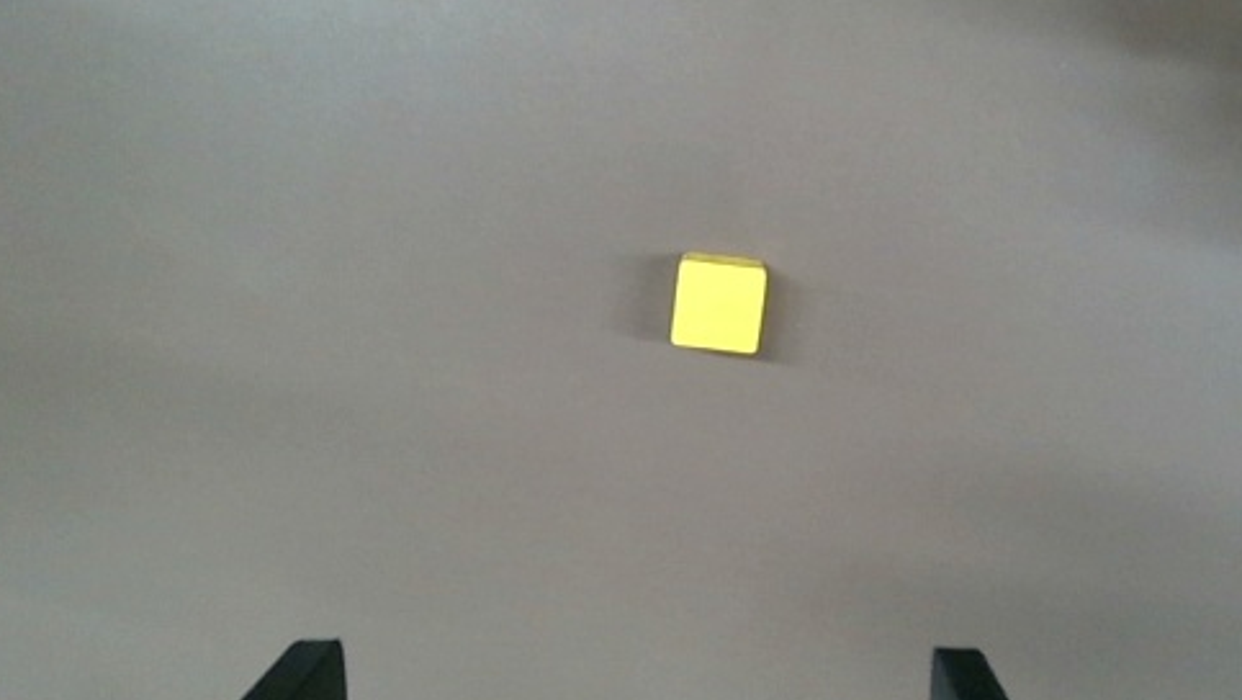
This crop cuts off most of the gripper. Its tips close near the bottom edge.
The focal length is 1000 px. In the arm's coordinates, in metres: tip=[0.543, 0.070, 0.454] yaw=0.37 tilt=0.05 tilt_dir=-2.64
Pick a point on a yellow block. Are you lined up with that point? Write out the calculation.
Yellow block: at (716, 307)
Where the gripper would land: (722, 324)
Error right in the image: about -0.004 m
Error up in the image: about 0.010 m
Image right, in the arm's axes = (cos(yaw), sin(yaw)) = (cos(0.37), sin(0.37)) = (0.932, 0.362)
Image up, in the arm's axes = (-sin(yaw), cos(yaw)) = (-0.362, 0.932)
Move = error right * image right + error up * image up = -0.004 * (0.932, 0.362) + 0.010 * (-0.362, 0.932) = (-0.007, 0.008) m
Target = tip + move = (0.543, 0.070) + (-0.007, 0.008) = (0.536, 0.078) m
Distance to move = sqrt((-0.007)^2 + 0.008^2) = 0.011 m
Lined up (within 0.02 m)? 0.011 < 0.02, so yes
